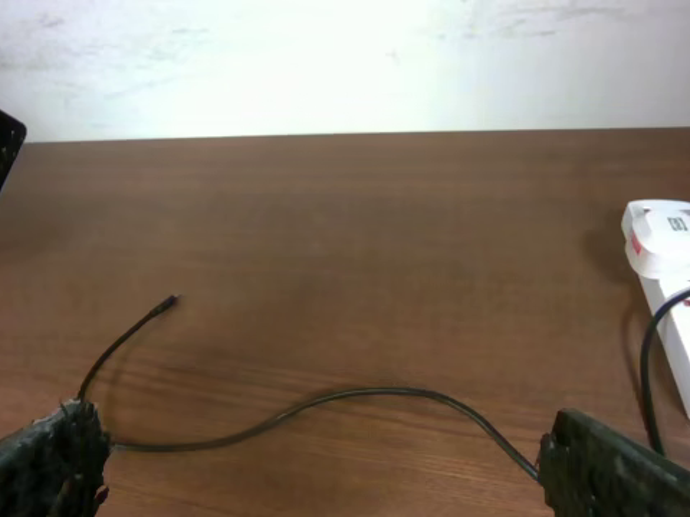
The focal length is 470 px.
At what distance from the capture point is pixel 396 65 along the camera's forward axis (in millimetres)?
564

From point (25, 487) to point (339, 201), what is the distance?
17.88 inches

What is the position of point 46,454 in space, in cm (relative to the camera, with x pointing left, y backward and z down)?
(5.0, -7.5, 3.3)

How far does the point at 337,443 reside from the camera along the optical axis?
0.299 m

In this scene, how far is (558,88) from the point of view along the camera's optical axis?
21.55 inches

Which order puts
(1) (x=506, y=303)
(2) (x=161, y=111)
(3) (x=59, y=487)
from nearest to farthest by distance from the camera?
(3) (x=59, y=487) → (1) (x=506, y=303) → (2) (x=161, y=111)

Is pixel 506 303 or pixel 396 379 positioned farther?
pixel 506 303

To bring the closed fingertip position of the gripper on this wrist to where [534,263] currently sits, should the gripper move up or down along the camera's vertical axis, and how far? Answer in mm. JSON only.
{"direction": "up", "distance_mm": 30}

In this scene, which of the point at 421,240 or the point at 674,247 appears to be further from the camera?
the point at 421,240

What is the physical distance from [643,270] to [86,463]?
1.213 feet

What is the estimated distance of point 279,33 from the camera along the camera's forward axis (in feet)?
1.854

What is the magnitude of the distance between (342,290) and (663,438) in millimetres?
241

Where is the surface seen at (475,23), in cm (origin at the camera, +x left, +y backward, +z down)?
(-14.4, -51.9, -26.1)

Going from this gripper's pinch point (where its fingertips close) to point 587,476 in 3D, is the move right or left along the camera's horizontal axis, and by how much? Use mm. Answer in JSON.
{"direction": "right", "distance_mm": 46}

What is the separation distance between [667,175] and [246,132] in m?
0.513

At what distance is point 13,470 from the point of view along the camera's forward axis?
67mm

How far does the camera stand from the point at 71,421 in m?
0.083

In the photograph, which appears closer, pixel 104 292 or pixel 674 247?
pixel 674 247

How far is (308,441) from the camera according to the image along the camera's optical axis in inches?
11.90

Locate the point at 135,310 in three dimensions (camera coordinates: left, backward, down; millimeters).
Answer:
(189, -414, 47)

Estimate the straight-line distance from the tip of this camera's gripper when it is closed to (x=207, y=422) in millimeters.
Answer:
256

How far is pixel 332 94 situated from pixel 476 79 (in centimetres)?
17.8

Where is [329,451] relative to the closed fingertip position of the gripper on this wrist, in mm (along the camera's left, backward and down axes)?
(6, -201, 88)

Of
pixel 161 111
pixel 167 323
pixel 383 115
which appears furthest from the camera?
pixel 161 111

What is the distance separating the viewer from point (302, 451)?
0.298 meters

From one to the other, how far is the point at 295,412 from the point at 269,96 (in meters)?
0.447

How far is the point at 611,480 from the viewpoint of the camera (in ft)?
0.248
